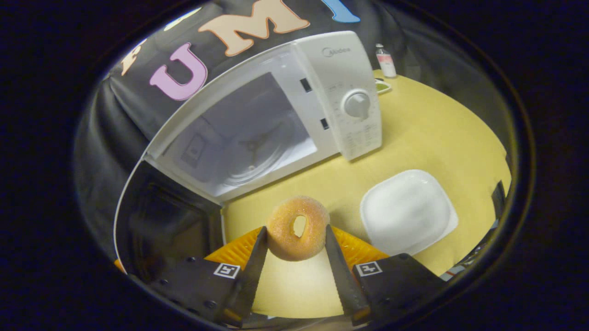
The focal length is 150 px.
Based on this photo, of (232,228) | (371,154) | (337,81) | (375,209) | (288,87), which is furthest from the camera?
(232,228)

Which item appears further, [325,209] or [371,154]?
[371,154]

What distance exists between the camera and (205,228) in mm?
239

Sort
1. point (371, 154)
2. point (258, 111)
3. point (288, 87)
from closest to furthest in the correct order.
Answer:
1. point (288, 87)
2. point (371, 154)
3. point (258, 111)

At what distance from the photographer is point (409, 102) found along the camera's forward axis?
0.927 ft

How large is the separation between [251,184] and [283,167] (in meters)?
0.089

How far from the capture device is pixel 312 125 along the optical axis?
22.7 cm

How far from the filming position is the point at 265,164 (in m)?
0.298

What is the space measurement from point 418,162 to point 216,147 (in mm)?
480

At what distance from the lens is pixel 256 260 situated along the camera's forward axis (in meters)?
0.085

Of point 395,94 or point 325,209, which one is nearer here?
point 325,209

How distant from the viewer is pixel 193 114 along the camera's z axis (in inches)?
6.25

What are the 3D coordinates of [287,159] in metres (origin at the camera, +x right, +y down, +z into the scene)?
(-0.016, -0.021, 0.288)

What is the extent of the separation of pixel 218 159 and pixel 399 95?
0.584 m

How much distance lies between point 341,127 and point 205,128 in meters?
0.335

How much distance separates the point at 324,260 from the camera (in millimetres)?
185

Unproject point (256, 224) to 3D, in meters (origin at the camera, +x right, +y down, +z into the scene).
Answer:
(-0.080, 0.130, 0.276)

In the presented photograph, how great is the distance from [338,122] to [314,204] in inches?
5.16

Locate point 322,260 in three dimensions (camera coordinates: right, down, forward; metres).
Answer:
(0.043, 0.163, 0.185)

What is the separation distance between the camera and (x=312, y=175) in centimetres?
29.5

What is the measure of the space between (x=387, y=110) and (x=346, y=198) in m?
0.288

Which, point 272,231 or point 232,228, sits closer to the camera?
point 272,231

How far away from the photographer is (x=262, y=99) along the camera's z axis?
341 millimetres
